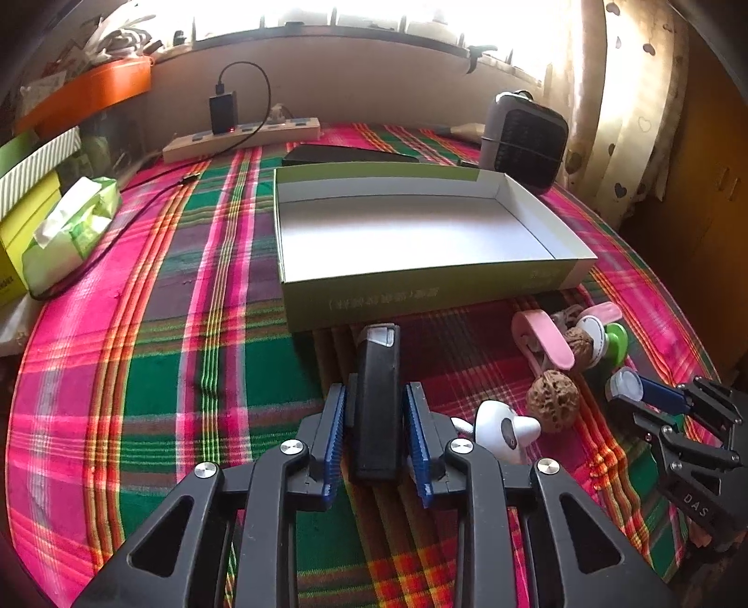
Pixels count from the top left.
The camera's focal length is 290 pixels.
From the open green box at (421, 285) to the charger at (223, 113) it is 417 mm.
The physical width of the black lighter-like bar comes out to 17 mm.
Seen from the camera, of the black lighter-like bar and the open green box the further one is the open green box.
